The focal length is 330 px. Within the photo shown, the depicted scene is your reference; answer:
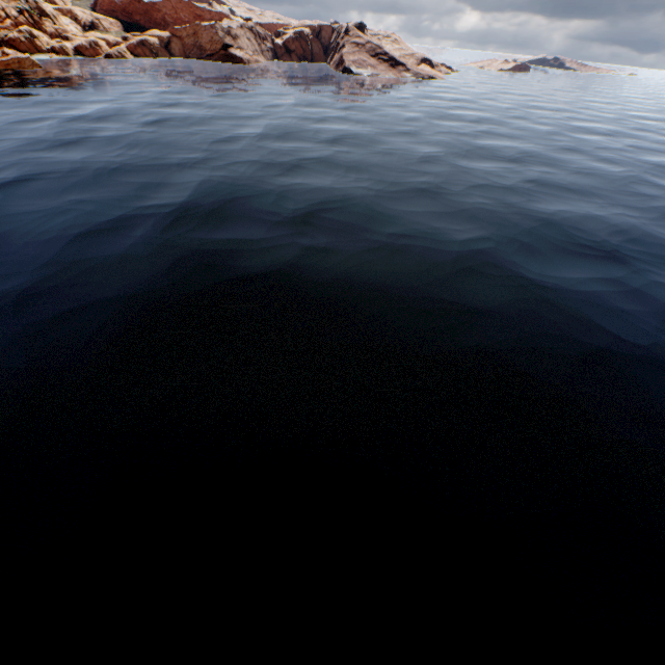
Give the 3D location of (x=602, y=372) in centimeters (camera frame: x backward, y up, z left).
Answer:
(-1285, -155, -1042)

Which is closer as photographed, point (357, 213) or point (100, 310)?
point (100, 310)

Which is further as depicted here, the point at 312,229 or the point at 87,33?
the point at 87,33

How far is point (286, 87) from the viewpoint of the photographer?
6269cm

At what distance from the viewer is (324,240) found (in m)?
19.3

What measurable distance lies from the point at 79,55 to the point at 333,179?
90.0m

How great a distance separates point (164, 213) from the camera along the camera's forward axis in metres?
20.4

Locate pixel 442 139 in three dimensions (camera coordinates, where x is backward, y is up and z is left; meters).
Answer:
(-39.84, 23.10, -13.14)

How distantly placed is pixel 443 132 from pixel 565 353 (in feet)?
131

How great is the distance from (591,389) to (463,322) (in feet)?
16.7

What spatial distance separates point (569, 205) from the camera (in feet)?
86.5

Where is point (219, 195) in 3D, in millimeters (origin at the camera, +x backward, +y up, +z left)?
(-22938, 9426, 7777)

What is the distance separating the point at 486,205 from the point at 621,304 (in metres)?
12.2

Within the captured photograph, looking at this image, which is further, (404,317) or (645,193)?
(645,193)

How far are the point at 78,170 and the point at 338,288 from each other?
23.1m

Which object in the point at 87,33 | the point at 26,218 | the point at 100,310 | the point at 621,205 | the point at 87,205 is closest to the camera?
the point at 100,310

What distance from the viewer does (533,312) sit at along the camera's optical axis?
50.7 feet

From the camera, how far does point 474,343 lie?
44.7 ft

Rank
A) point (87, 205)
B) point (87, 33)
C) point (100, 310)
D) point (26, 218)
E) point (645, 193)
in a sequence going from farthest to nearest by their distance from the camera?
point (87, 33)
point (645, 193)
point (87, 205)
point (26, 218)
point (100, 310)

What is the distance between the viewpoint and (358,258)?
1806cm

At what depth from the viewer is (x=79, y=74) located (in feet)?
189

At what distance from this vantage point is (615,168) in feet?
116

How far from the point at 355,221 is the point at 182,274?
11.2 m
